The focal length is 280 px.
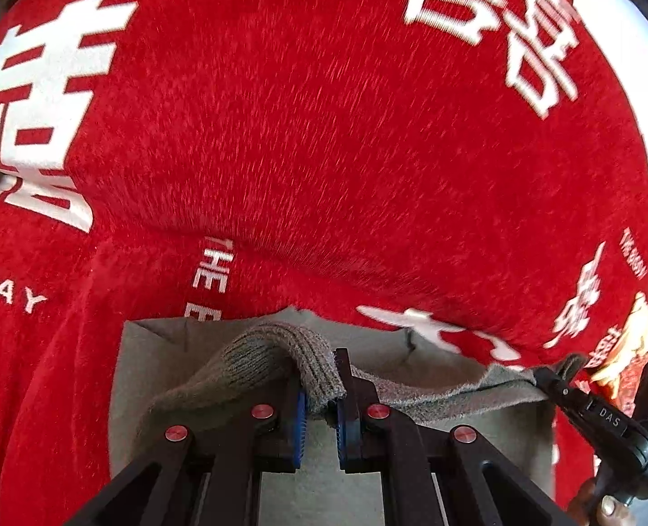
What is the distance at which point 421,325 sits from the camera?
0.333 m

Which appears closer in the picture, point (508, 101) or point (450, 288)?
point (508, 101)

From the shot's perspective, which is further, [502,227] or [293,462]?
[502,227]

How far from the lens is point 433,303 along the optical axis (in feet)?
0.984

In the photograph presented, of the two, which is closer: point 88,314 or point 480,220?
point 88,314

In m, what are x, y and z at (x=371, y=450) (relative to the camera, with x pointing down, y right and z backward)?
(0.052, 0.013, -0.064)

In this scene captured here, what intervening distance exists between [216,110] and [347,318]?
235 millimetres

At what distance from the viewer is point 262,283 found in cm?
28.3

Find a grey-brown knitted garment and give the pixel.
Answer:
[270,361]

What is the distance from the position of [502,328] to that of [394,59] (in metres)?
0.355

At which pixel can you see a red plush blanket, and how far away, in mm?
(319, 157), 199 mm

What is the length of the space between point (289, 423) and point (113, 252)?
11.22 inches

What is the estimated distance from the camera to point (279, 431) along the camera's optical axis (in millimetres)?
70

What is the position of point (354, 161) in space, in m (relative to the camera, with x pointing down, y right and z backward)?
(-0.078, 0.023, -0.203)

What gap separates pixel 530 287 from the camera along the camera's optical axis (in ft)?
0.918

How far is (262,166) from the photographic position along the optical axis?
0.649 feet

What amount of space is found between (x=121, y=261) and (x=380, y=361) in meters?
0.287

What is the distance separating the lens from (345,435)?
6.8 centimetres

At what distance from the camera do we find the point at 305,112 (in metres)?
0.186
